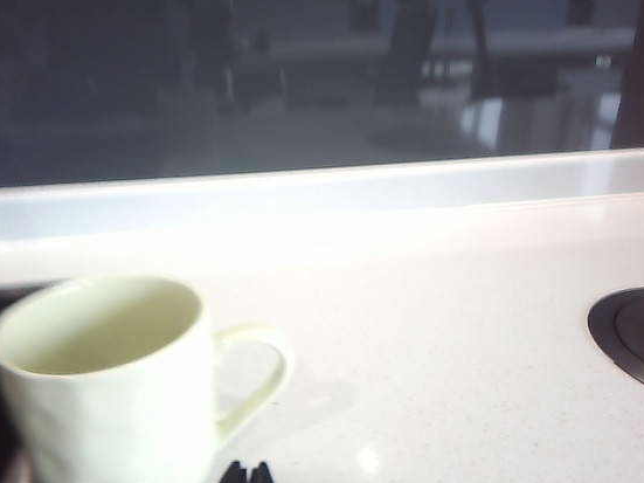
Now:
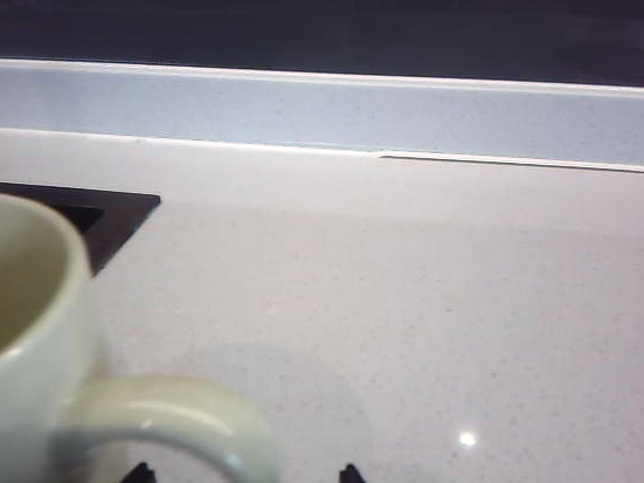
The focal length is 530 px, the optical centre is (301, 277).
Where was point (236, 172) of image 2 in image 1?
[170, 258]
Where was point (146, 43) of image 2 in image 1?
[81, 175]
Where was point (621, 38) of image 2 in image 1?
[400, 142]
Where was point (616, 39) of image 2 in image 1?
[398, 143]
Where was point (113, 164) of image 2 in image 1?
[74, 266]
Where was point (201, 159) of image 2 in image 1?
[139, 253]
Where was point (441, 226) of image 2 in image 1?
[318, 271]
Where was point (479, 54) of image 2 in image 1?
[319, 160]
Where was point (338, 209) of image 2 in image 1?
[251, 272]
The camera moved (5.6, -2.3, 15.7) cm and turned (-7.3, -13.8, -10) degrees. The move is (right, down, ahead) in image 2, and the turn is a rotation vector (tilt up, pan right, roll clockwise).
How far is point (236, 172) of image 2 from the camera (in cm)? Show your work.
Match in image 1: (170, 258)
Lens distortion: small
Corrected for the turn = (170, 258) rotated by (7.3, 13.8, 10) degrees = (310, 180)
Parallax in x = 310 − 236 = 74 px
Pixels from centre = 310 − 301 = 9 px
Depth = (focal length × move right − pixels from centre × move ahead) ÷ parallax = (530 × 5.6 − 9 × 15.7) ÷ 74 = (2968 − 141.3) ÷ 74 = 2826.7 ÷ 74 = 38.2 cm
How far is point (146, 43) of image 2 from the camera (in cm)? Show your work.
Match in image 1: (81, 175)
Lens distortion: small
Corrected for the turn = (81, 175) rotated by (7.3, 13.8, 10) degrees = (240, 86)
Parallax in x = 240 − 146 = 94 px
Pixels from centre = 240 − 301 = -61 px
Depth = (focal length × move right − pixels from centre × move ahead) ÷ parallax = (530 × 5.6 − (-61) × 15.7) ÷ 94 = (2968 − (-957.7)) ÷ 94 = 3925.7 ÷ 94 = 41.8 cm
